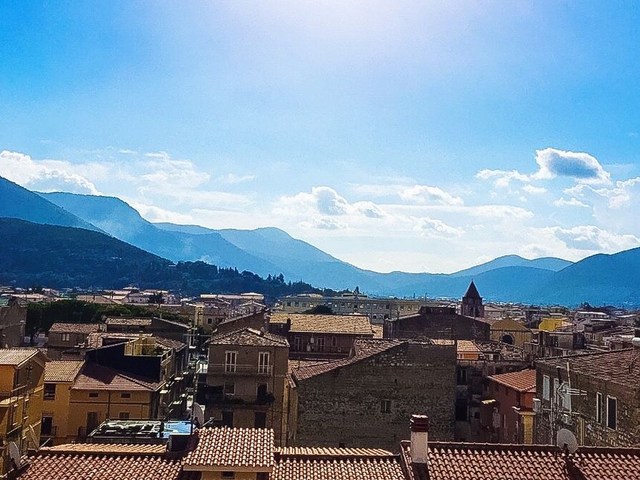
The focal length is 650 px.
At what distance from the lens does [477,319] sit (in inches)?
3118

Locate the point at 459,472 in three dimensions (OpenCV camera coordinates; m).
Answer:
(3.19, 5.33, 14.86)

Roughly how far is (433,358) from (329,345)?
32.6 metres

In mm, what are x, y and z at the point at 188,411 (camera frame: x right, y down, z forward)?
(-9378, 12218, 46393)

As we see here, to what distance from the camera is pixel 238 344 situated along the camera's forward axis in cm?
4056

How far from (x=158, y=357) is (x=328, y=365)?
1519 centimetres

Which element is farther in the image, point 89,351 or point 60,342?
point 60,342

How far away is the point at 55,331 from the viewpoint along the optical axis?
65.3m

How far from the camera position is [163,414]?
41990mm

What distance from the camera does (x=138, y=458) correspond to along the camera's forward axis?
1551cm

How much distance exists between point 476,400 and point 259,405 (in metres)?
13.6

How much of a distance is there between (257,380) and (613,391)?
23849mm

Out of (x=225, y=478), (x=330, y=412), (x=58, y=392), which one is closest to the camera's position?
(x=225, y=478)

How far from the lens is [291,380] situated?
35.0 metres

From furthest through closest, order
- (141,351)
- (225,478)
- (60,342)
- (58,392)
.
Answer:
(60,342) > (141,351) > (58,392) > (225,478)

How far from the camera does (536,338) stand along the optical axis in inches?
2807

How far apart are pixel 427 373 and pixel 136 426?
48.9ft

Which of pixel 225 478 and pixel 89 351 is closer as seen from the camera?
pixel 225 478

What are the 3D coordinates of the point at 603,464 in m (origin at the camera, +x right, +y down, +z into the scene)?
(6.64, 5.28, 15.25)

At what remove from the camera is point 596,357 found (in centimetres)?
2460

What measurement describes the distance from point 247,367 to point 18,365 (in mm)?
13803

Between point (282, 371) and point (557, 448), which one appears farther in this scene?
point (282, 371)

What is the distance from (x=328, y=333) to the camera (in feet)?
211
